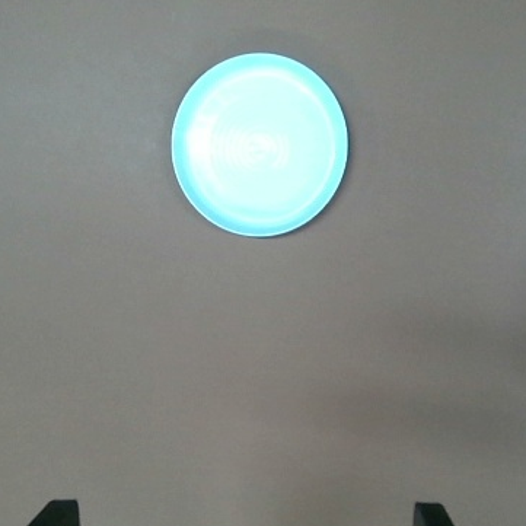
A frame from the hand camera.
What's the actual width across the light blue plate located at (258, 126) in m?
0.184
